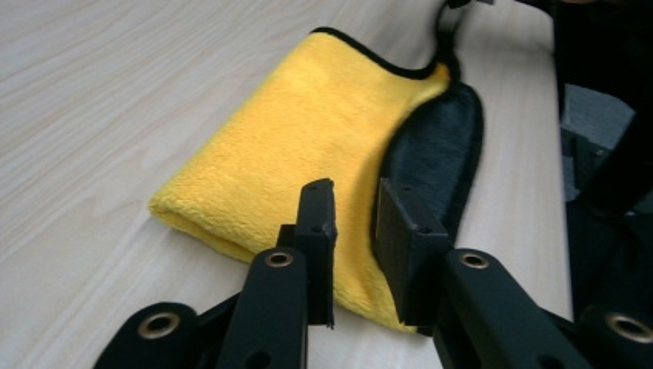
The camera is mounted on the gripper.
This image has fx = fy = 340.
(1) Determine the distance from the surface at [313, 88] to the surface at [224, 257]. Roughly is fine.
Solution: The surface at [224, 257] lies at a distance from the surface at [313, 88] of about 136 mm.
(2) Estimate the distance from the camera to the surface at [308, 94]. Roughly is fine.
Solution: From the viewpoint of this photo, the surface at [308, 94] is 238 mm away.
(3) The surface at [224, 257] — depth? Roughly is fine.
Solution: The surface at [224, 257] sits 171 mm from the camera.
